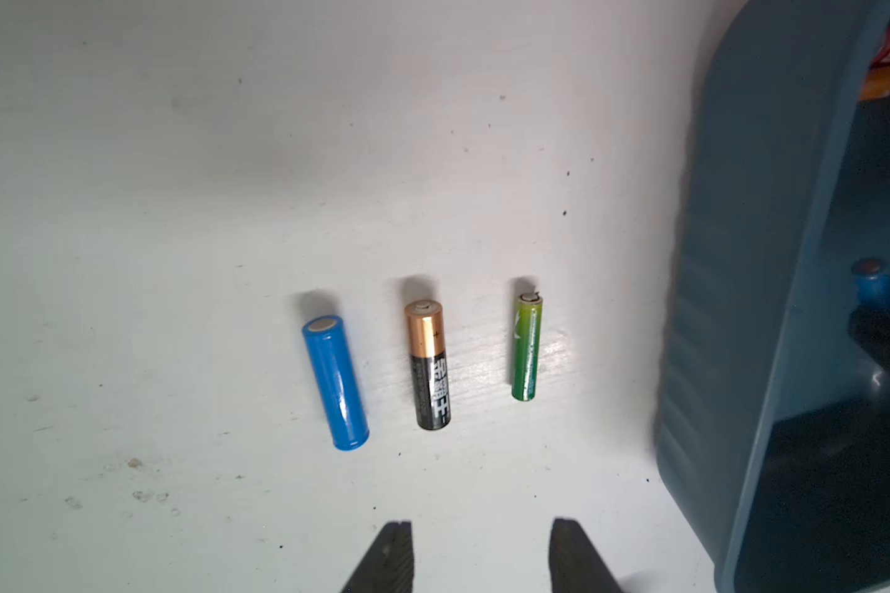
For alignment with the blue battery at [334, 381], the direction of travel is left.
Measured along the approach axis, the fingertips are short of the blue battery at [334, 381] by 6cm.
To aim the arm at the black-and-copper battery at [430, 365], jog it 2cm to the left and 0cm up.
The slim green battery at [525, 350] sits 8cm from the gripper's fingertips.
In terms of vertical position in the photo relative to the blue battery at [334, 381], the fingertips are further down.
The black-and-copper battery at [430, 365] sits 15cm from the camera.
